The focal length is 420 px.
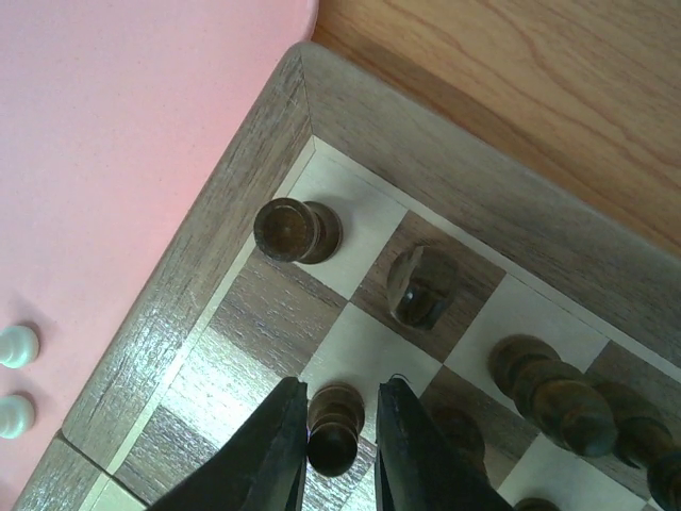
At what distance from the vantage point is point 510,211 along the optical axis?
0.355 feet

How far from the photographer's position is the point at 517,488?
11.0cm

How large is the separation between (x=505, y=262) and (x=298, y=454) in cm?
7.0

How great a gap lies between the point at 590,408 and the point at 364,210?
68 mm

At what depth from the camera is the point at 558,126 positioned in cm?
12.9

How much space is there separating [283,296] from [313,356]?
0.019 meters

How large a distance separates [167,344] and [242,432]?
71mm

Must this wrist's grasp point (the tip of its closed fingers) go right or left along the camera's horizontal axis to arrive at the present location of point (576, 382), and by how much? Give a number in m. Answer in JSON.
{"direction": "right", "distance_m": 0.043}

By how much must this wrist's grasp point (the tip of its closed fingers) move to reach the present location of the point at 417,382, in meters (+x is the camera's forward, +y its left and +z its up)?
(0.018, -0.020, -0.001)

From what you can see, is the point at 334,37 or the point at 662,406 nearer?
the point at 662,406

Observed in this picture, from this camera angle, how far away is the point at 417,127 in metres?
0.111

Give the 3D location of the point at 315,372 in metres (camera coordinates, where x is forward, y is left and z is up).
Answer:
(0.117, 0.007, -0.033)

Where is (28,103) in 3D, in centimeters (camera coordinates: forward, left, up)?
(15.5, 11.7, 5.7)

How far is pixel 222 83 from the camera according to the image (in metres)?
0.143

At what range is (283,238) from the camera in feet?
0.284

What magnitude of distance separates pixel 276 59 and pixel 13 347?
5.51 inches

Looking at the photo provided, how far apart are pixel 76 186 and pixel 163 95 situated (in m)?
0.047

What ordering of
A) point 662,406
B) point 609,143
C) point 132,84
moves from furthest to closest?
point 132,84, point 609,143, point 662,406

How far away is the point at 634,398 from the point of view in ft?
0.325

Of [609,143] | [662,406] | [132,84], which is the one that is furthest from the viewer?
[132,84]

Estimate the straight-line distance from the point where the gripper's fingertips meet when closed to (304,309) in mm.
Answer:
31

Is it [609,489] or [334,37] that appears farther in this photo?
[334,37]

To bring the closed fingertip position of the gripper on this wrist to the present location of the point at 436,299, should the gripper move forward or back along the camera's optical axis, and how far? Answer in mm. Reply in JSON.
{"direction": "back", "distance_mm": 20}

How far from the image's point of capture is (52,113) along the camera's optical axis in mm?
153

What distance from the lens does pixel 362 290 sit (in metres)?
0.115

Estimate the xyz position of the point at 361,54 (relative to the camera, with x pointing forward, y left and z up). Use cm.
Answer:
(13.8, -0.7, 6.6)
